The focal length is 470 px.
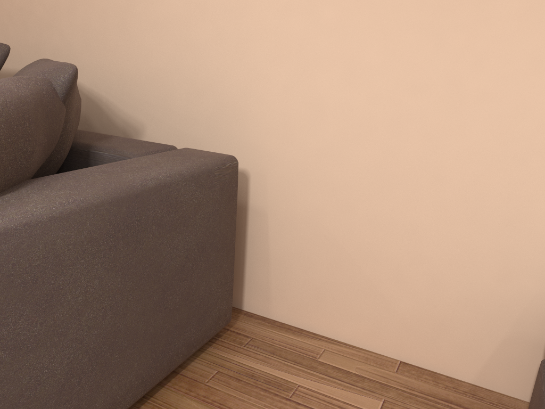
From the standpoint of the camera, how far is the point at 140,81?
2131mm

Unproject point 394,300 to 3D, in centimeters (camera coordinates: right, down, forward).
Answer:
(47, 37, 182)

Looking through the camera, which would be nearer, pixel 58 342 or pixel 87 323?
pixel 58 342

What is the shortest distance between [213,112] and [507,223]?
47.5 inches

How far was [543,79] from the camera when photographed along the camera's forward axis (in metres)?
1.43

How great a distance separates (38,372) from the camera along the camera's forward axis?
108 centimetres

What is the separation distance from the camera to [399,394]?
167 centimetres

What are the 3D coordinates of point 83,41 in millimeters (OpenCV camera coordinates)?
(-893, -770, 2228)

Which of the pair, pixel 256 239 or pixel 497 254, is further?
pixel 256 239

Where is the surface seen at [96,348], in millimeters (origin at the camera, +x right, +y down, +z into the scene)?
(-464, 378, 1240)

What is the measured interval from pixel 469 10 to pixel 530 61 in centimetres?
25

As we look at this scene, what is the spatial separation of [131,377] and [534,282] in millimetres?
1330

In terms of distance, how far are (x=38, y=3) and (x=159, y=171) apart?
148 cm

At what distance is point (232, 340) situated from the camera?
1923 mm

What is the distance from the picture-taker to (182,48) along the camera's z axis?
78.4 inches

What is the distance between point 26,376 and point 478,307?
4.68 ft

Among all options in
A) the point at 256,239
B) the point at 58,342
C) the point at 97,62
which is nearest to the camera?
the point at 58,342

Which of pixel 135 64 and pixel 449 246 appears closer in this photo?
pixel 449 246

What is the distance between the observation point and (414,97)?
162 cm

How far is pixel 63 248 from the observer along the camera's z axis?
1083 mm

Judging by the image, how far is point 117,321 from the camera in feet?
4.26

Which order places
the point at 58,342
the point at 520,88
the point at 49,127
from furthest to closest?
the point at 520,88, the point at 49,127, the point at 58,342

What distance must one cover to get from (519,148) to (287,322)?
115 centimetres
